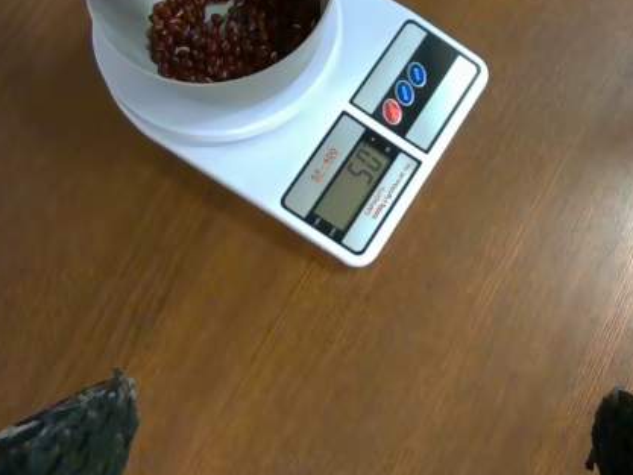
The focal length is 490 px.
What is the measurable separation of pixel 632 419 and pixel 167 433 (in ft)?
0.84

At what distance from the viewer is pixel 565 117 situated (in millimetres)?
301

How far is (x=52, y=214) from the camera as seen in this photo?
0.32 meters

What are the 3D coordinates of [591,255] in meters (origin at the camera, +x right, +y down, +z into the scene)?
(0.167, 0.011, 0.281)

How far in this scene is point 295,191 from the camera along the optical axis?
0.930ft

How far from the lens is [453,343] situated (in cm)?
27.9

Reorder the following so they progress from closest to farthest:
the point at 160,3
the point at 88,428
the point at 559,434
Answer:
the point at 88,428, the point at 559,434, the point at 160,3

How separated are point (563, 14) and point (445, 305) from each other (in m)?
0.21

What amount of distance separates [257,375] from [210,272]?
0.218 ft

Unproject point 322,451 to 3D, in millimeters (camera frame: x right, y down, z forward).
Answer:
(4, 119, 274)

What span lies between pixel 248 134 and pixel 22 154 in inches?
5.98

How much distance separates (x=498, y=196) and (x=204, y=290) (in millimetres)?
186

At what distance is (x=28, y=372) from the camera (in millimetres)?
299

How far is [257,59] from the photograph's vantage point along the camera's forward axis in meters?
0.27

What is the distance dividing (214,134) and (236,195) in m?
0.04

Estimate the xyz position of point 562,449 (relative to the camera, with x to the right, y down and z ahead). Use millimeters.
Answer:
(138, 120, 261)

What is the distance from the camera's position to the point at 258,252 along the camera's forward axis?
0.30 meters

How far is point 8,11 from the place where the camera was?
0.35 meters

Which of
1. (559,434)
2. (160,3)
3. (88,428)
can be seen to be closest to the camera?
(88,428)

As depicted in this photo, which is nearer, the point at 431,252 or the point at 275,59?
the point at 275,59

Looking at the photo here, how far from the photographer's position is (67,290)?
30.7 centimetres

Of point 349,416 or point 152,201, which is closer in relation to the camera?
point 349,416
